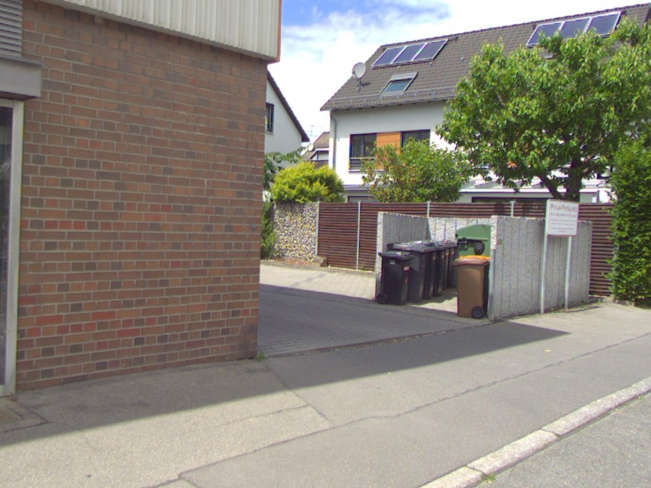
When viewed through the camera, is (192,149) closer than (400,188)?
Yes

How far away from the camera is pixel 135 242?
5.43 m

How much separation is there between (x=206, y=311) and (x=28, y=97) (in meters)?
2.55

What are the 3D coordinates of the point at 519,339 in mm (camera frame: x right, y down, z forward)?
(2472, 1189, 8877)

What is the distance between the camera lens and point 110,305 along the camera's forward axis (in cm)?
524

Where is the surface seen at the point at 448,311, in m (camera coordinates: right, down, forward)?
(1.93, 1.05, 10.83)

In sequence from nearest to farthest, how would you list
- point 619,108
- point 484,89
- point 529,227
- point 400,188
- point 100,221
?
point 100,221, point 529,227, point 619,108, point 484,89, point 400,188

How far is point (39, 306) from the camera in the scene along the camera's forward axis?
15.7ft

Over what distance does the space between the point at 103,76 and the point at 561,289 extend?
32.1 feet

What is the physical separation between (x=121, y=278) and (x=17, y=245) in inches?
38.6

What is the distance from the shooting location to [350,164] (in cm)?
3087

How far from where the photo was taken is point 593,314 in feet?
38.0

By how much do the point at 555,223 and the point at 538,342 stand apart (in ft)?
11.6

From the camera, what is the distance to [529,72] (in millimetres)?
15468

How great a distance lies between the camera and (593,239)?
1340 cm

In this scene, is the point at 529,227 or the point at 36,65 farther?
the point at 529,227

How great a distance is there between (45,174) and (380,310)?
22.4ft

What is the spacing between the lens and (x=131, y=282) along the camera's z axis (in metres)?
5.42

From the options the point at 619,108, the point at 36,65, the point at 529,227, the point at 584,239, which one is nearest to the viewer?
the point at 36,65

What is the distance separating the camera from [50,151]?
15.6ft

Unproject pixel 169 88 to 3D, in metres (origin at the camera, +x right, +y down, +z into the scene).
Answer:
(-1.42, -1.36, 5.60)

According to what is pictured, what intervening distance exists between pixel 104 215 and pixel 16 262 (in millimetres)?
841

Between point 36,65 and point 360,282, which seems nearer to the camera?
point 36,65
